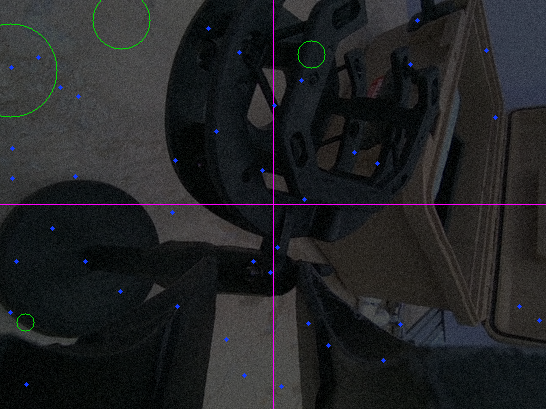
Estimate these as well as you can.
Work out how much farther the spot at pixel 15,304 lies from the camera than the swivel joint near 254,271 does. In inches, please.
3.2 inches

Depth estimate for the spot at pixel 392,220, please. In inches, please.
13.9 inches

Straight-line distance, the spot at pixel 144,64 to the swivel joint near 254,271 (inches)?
9.7 inches

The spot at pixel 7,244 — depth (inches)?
8.6 inches

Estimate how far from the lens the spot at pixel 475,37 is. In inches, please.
22.6 inches

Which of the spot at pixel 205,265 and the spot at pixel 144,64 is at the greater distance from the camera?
the spot at pixel 144,64

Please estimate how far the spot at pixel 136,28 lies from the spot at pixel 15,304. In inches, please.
9.0 inches

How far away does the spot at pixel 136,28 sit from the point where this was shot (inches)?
12.1 inches

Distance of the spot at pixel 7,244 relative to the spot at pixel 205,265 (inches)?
6.4 inches

